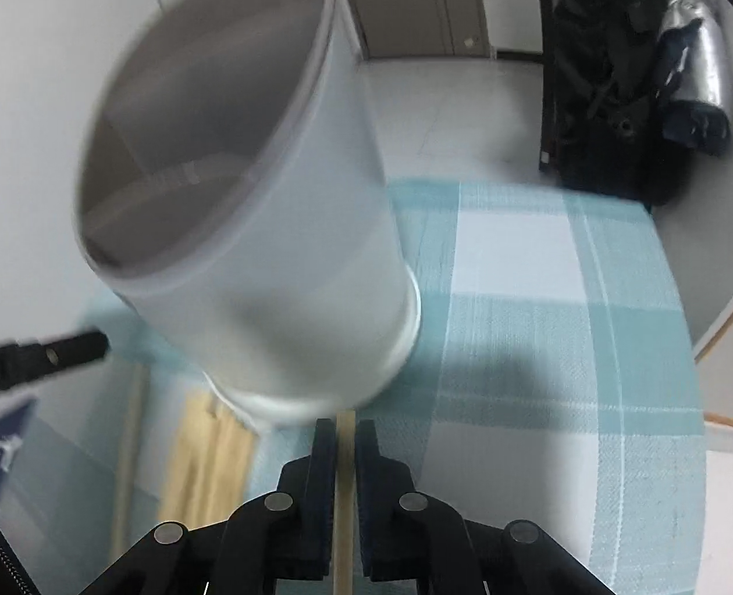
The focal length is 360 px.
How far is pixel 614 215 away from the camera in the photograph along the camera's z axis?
199 mm

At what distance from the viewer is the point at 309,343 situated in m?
0.111

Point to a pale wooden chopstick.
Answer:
(344, 545)

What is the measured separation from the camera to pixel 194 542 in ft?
0.187

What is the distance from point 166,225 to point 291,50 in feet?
0.218

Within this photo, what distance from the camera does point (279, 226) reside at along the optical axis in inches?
3.05

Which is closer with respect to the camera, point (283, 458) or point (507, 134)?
point (283, 458)

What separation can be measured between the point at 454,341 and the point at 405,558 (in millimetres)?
116

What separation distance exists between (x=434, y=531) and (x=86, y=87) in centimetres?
117.9

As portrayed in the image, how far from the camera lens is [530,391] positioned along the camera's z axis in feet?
0.463

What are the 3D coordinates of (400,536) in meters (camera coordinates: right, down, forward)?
(0.008, 0.051, 0.064)

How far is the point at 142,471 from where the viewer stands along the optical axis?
0.148 m

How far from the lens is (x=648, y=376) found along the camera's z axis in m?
0.129

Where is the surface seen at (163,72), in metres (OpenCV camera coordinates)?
(-0.073, -0.087, 0.099)

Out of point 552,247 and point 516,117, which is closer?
point 552,247

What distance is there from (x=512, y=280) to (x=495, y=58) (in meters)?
2.394

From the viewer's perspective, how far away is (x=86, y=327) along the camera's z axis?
23.5 centimetres
